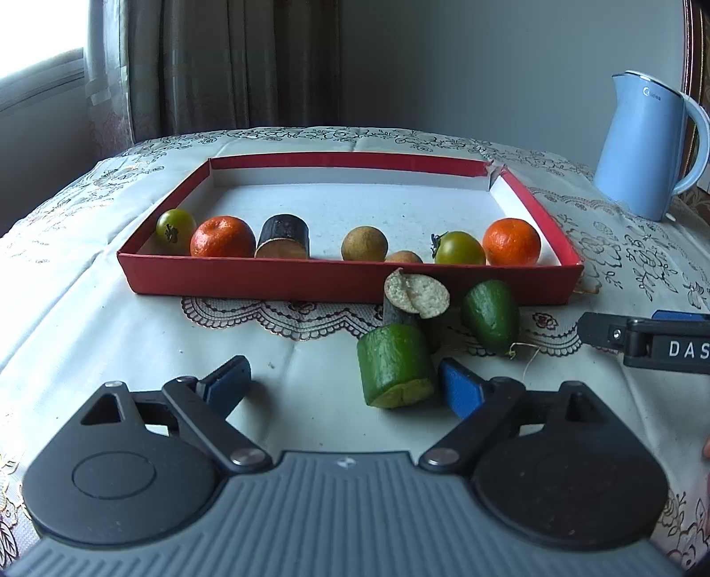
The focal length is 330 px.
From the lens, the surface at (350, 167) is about 33 cm away.
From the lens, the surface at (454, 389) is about 13 cm away.
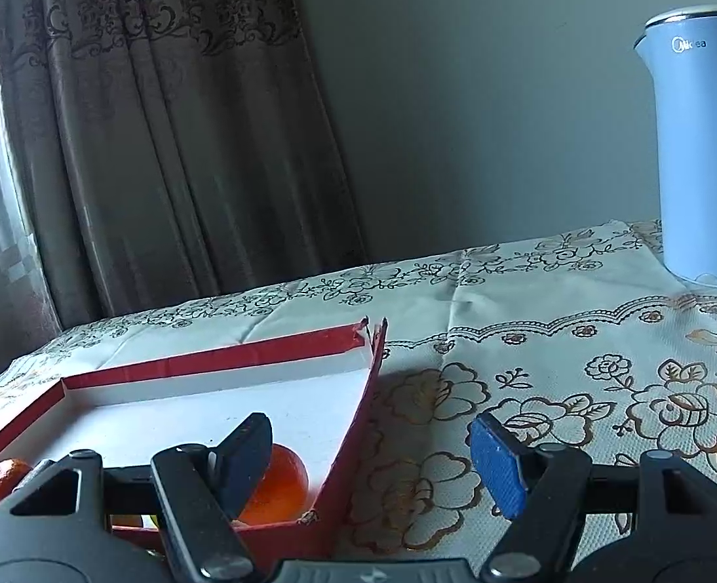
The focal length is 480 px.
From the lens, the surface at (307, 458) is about 27 cm away.
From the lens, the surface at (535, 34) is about 93 cm away.
